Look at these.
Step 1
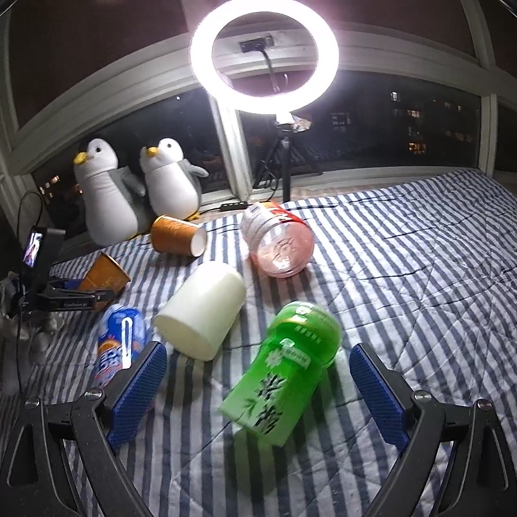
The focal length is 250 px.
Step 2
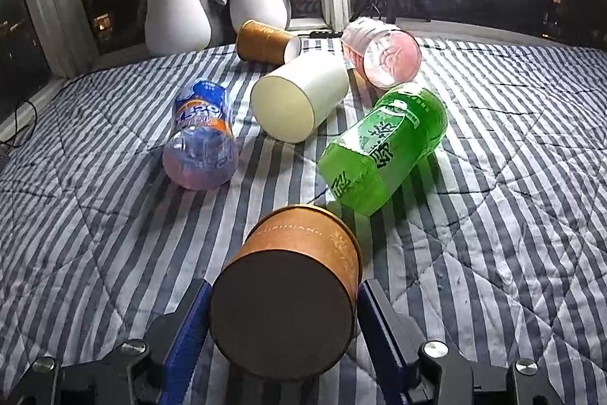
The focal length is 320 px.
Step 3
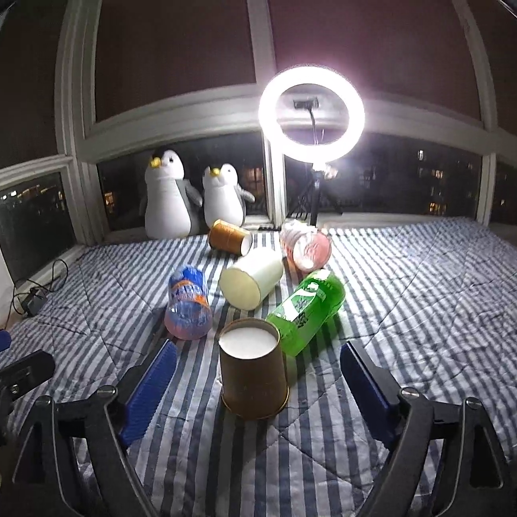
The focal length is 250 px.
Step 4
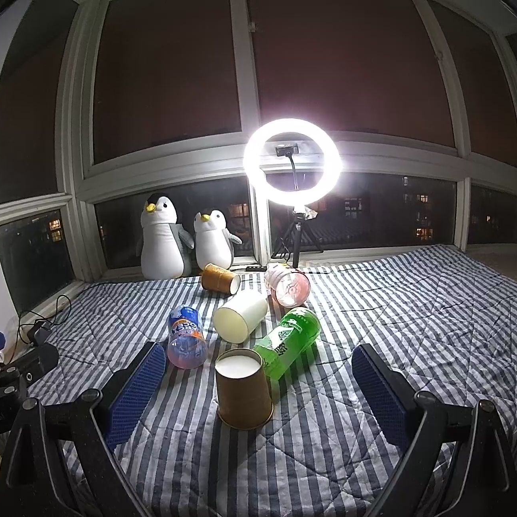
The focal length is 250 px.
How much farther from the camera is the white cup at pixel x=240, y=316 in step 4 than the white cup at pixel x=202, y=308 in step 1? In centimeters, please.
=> 18.0 cm
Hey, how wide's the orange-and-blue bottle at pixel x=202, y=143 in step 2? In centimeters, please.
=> 5.8 cm
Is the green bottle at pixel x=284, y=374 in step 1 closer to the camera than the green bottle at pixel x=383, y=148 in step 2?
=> yes
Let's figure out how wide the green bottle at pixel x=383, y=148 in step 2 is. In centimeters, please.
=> 5.6 cm
